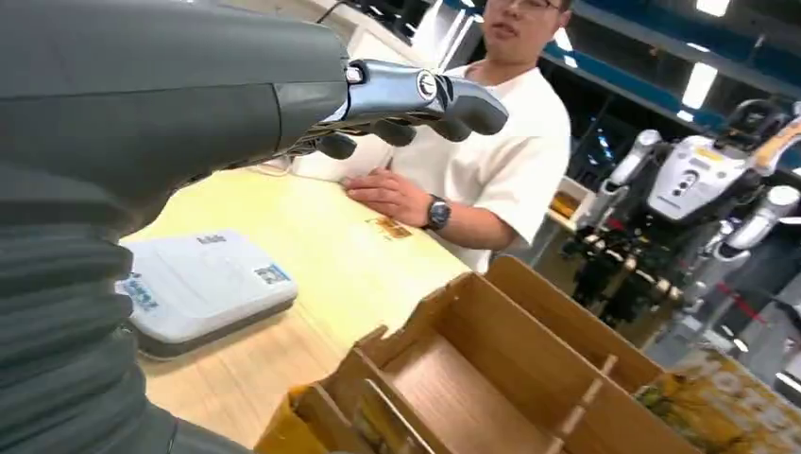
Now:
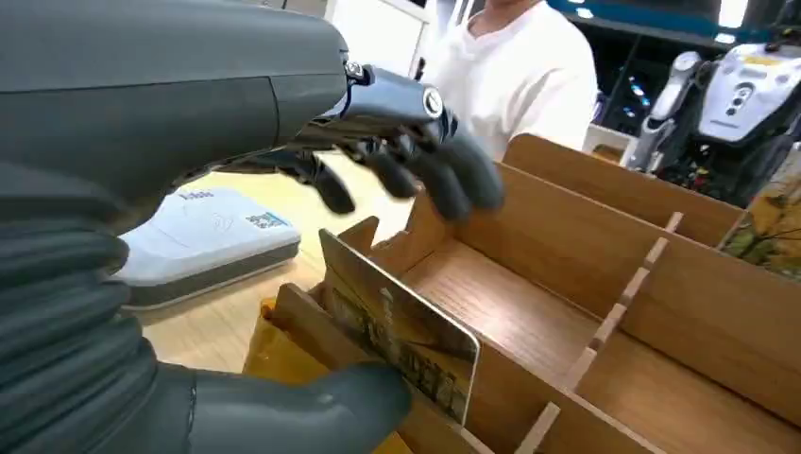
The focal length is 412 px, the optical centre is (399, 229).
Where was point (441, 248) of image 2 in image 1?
[422, 338]
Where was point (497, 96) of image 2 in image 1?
[480, 147]
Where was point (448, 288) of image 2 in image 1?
[427, 379]
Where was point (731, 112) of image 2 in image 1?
[676, 193]
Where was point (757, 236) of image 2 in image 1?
[661, 397]
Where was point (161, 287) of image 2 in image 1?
[181, 343]
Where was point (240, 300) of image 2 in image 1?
[244, 353]
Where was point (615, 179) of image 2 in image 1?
[569, 309]
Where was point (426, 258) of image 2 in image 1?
[411, 346]
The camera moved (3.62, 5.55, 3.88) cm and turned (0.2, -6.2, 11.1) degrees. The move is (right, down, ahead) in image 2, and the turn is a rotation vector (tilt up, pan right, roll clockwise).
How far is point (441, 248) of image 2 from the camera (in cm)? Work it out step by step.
Match in image 1: (422, 338)
Lens distortion: small
With the camera's turn undone = (422, 338) rotated by (-0.2, 6.2, -11.1) degrees = (488, 330)
Shift in y = 330 - 248 = 82 px
Pixels from centre = 330 - 229 = 101 px
Depth = (focal length · move down - pixels from centre · move ahead) / shift = (412 · 5.55 - 101 · 3.88) / 82 = (2286.6 - 391.88) / 82 = 1894.72 / 82 = 23.1 cm
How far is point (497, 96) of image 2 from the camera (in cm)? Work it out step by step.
Match in image 1: (480, 147)
Lens distortion: small
With the camera's turn undone = (480, 147) rotated by (-0.2, 6.2, -11.1) degrees = (509, 128)
Shift in y = 128 - 96 = 32 px
Pixels from centre = 128 - 229 = -101 px
Depth = (focal length · move down - pixels from centre · move ahead) / shift = (412 · 5.55 - (-101) · 3.88) / 32 = (2286.6 - (-391.88)) / 32 = 2678.48 / 32 = 83.7 cm
